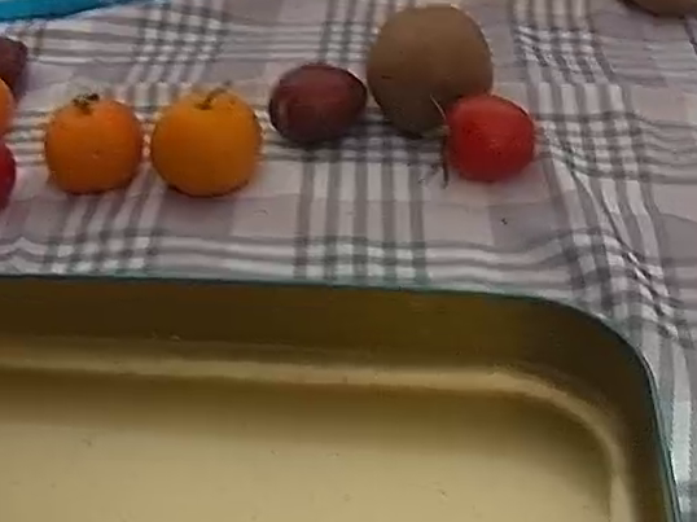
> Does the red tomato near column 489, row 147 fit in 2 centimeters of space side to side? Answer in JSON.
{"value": false}
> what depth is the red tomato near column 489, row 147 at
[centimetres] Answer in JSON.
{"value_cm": 37.0}
